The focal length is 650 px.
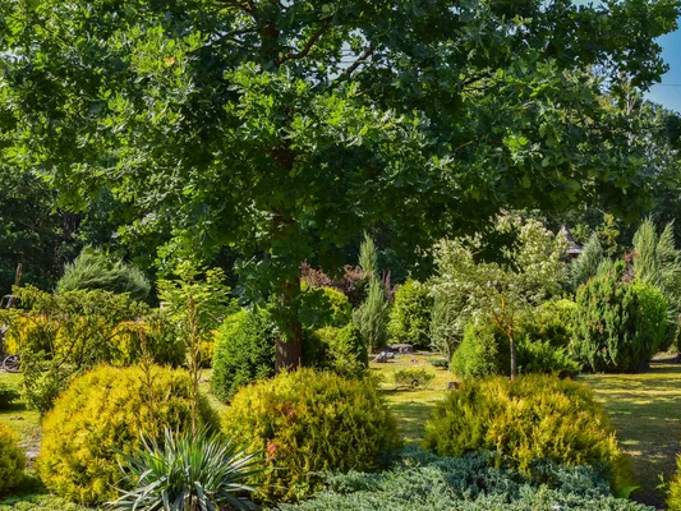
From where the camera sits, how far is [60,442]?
5015 mm

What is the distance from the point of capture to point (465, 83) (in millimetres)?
5608

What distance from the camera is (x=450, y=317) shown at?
13196 millimetres

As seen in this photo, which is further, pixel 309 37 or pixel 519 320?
pixel 519 320

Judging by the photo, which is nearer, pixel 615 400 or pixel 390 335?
pixel 615 400

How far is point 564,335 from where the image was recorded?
13990 millimetres

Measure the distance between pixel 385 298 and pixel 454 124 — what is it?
1362cm

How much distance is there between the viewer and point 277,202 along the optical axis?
4.78m

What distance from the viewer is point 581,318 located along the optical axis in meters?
13.7

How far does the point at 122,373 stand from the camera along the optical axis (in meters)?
5.29

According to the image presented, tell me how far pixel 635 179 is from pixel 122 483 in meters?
4.22

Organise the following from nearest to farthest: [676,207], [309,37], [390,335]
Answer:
[309,37]
[390,335]
[676,207]

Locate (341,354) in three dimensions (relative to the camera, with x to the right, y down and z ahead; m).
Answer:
(0.02, 1.49, 9.86)

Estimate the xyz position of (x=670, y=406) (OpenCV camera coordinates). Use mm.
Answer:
(4603, 2115, 9258)

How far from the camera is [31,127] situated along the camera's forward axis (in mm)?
4781

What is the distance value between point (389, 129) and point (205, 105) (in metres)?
1.24

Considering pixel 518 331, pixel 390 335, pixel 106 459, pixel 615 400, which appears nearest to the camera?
pixel 106 459

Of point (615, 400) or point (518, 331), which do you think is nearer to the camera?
point (615, 400)

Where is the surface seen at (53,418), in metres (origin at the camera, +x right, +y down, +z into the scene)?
(-2.36, 1.34, 5.31)

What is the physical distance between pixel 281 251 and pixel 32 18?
256 cm

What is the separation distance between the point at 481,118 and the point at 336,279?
2.32 metres

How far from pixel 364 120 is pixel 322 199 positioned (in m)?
0.72

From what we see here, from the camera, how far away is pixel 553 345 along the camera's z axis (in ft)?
44.7
